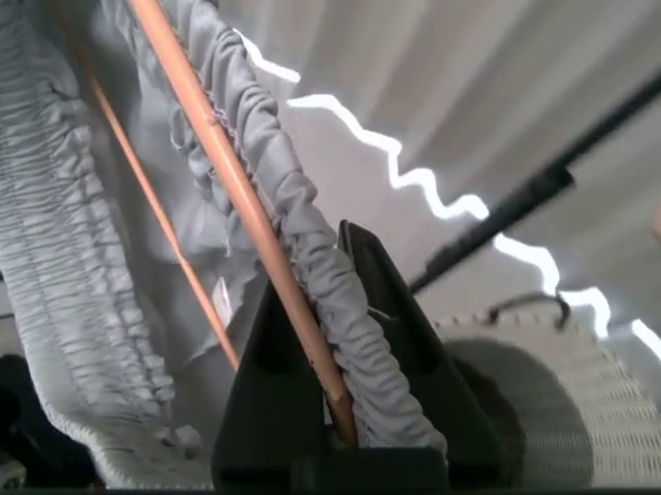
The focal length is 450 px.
> I need the actual distance from point [492, 69] to point [499, 345], not the on-screen one. (in cm) Roughly is fine. Write numbers in words.
sixty-six centimetres
> I need the actual distance from point [550, 329] to point [320, 142], not the on-screen one. (in cm) Roughly is fine. Write numbers in words.
eighty-six centimetres
> I need the actual distance from point [635, 44] to point [557, 454], not the on-screen one. (in cm) Roughly is fine. Write numbers in words.
eighty-three centimetres
> Looking at this photo, what's the depth of point [320, 142]? (in cm) Roughly is fine. Write numbers in words.
one hundred thirty-eight centimetres
